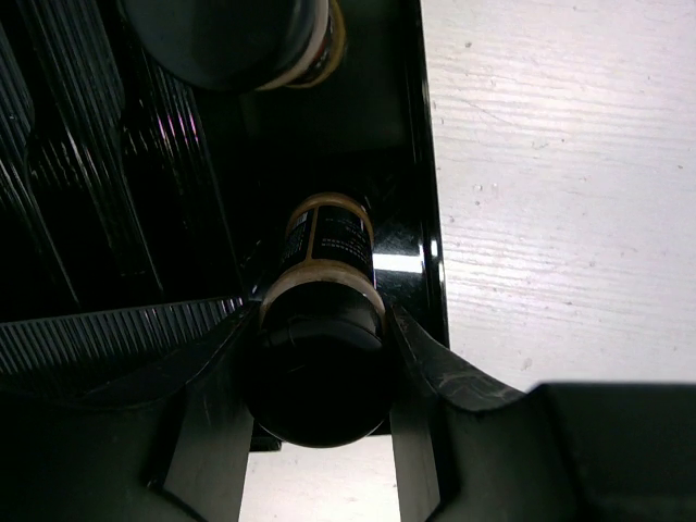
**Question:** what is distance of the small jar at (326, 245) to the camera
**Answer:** Around 146 mm.

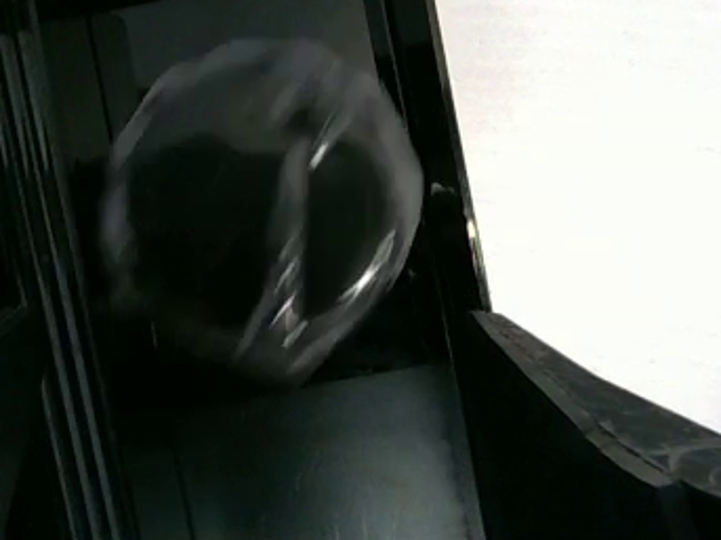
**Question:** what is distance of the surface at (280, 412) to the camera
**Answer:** Around 213 mm.

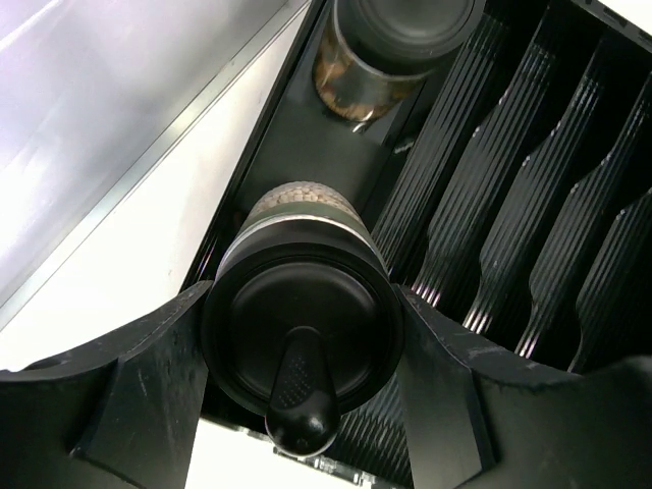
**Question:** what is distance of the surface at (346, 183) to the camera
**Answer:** Around 275 mm.

